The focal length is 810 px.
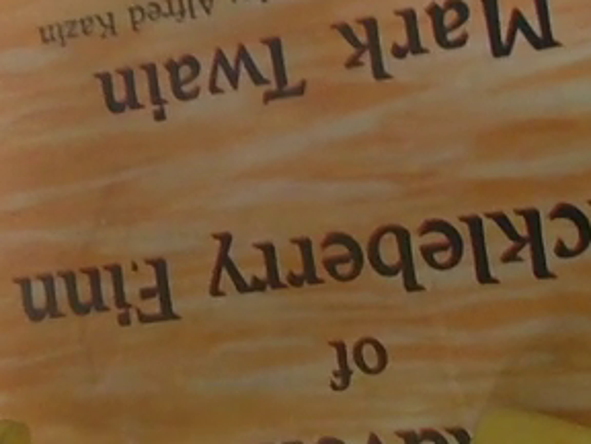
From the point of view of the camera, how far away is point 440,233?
92mm

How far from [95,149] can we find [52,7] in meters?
0.02

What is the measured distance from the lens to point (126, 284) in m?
0.10

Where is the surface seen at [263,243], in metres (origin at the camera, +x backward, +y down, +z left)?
(-0.095, 0.002, 0.004)

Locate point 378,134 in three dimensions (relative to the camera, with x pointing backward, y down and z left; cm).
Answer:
(-9.2, -1.0, -0.9)

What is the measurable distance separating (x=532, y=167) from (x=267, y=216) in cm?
3.0

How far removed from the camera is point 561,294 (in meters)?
0.09

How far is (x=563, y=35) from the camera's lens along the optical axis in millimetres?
88

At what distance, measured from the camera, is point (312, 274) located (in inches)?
3.74

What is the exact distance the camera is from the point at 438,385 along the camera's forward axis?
94mm

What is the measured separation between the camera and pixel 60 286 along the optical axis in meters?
0.10

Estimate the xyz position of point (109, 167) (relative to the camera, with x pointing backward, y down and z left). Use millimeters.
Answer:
(-98, -7, 23)

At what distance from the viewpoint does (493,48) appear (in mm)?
89

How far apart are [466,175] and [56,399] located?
0.06 metres

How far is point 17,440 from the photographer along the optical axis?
0.287ft

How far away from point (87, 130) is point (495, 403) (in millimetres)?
57

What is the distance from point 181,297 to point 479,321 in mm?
35
